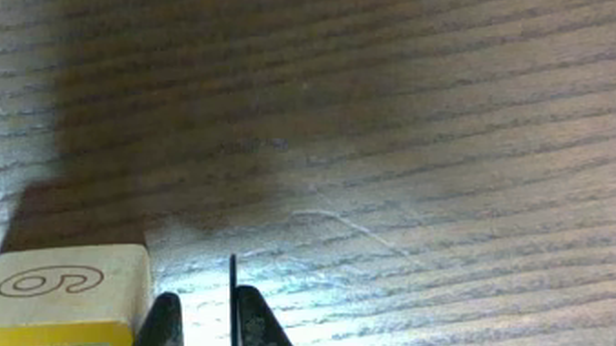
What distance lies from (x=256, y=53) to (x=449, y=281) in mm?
59

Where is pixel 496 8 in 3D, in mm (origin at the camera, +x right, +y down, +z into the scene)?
(34, -30, 114)

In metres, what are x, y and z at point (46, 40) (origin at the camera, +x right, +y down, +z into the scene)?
(-0.048, -0.024, 0.100)

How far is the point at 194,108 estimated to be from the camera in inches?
4.26

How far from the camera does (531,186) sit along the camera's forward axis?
12.4 centimetres

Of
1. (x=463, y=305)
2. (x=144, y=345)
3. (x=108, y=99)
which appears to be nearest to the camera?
(x=144, y=345)

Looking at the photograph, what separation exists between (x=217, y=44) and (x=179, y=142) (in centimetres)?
2.0

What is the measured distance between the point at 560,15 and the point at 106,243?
9.5cm

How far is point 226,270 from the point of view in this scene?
0.117 meters

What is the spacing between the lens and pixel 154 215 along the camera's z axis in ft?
0.367

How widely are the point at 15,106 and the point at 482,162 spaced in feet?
0.293

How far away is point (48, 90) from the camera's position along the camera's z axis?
102 millimetres

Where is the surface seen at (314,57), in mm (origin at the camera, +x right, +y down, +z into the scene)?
(1, -21, 110)

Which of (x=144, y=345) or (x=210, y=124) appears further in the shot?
(x=210, y=124)

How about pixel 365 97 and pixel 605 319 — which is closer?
pixel 365 97

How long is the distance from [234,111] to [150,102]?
16mm

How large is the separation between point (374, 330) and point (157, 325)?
0.188 ft

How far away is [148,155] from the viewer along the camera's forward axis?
0.109 metres

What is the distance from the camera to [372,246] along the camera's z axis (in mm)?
121

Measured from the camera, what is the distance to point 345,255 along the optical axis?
121 millimetres

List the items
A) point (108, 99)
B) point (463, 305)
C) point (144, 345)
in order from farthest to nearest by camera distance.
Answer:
point (463, 305)
point (108, 99)
point (144, 345)

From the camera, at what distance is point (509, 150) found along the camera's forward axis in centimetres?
12.2

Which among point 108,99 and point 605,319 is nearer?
point 108,99
